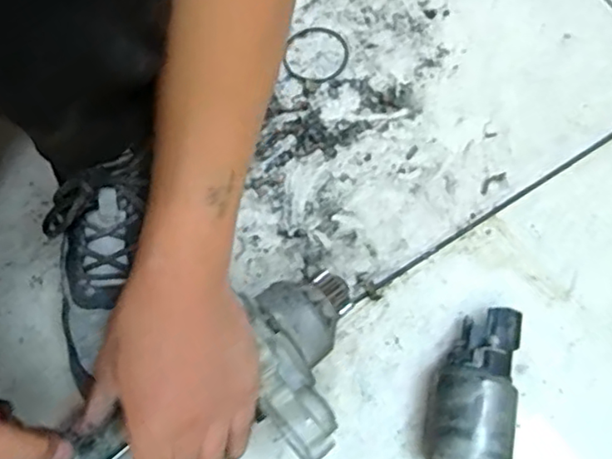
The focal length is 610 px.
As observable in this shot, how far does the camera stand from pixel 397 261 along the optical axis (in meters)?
0.474

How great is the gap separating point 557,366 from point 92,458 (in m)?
0.316

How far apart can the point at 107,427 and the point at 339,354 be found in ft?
0.555

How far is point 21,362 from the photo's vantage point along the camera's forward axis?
44.6 centimetres

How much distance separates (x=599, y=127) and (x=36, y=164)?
466 mm

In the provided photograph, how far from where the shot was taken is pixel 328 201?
490 mm

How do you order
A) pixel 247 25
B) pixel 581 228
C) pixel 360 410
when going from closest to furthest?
pixel 247 25
pixel 360 410
pixel 581 228

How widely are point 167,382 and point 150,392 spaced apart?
10 mm

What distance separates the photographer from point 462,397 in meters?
0.389

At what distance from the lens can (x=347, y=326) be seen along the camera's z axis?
1.506ft

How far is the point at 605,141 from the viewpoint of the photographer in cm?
50.9

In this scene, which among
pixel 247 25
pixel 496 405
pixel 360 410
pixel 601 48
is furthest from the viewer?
pixel 601 48

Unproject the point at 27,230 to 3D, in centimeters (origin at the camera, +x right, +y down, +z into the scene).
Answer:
(-22.6, 0.1, 48.5)

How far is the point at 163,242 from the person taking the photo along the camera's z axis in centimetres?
32.4

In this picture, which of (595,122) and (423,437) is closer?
(423,437)

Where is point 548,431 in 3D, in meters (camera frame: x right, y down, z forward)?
(0.164, 0.137, 0.432)

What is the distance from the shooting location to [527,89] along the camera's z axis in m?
0.526

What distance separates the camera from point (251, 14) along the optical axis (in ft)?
0.992

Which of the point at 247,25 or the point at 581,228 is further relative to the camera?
the point at 581,228

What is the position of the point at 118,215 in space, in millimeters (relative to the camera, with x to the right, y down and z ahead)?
(-125, -9, 402)

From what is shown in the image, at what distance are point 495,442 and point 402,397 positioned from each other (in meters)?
0.073

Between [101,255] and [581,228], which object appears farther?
[581,228]

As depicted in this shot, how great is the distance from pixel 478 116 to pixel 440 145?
0.043 m
